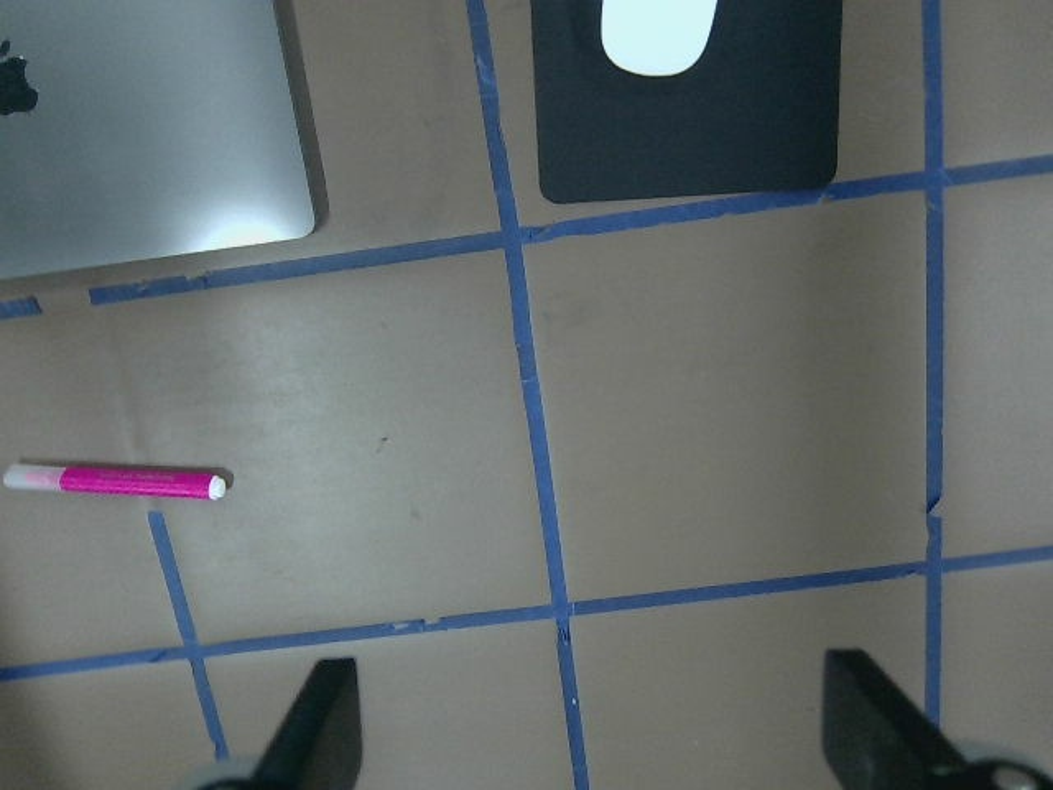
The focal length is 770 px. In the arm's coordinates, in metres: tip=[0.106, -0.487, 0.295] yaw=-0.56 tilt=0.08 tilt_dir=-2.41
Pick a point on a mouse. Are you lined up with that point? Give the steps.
Mouse: pixel (652, 37)
Going straight down, the gripper lands at: (561, 396)
Gap right in the image ≈ 0.051 m
Gap up in the image ≈ 0.195 m
Image right, in the arm's axes = (cos(yaw), sin(yaw)) = (cos(-0.56), sin(-0.56)) = (0.847, -0.531)
Image up, in the arm's axes = (-sin(yaw), cos(yaw)) = (0.531, 0.847)
Move = gap right × image right + gap up × image up = 0.051 × (0.847, -0.531) + 0.195 × (0.531, 0.847) = (0.147, 0.138) m
Target = tip + move = (0.106, -0.487) + (0.147, 0.138) = (0.253, -0.349) m
Length of the move = √(0.147² + 0.138²) = 0.202 m
Lined up (within 0.02 m)? 0.202 ≥ 0.02, so no
